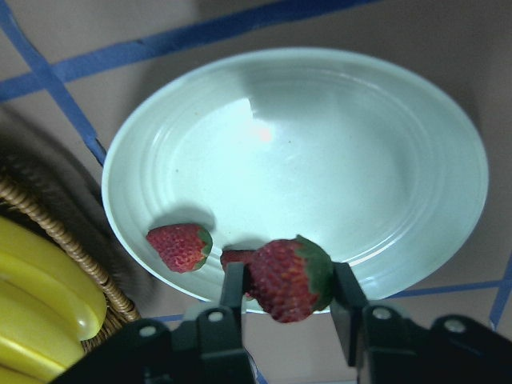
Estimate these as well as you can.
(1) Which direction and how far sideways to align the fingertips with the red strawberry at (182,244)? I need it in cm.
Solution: Left 5.9cm.
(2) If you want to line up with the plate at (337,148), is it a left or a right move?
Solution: Right.
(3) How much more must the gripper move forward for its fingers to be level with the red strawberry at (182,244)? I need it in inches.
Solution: ~2.3in.
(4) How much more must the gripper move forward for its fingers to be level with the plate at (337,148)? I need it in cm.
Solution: ~4.4cm.
